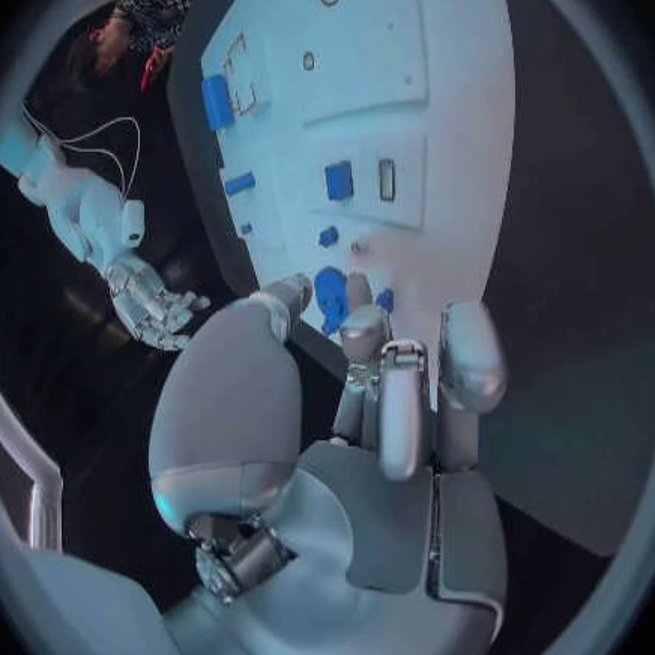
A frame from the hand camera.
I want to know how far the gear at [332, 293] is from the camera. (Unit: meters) 0.222 meters
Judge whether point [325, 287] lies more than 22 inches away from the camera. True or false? False
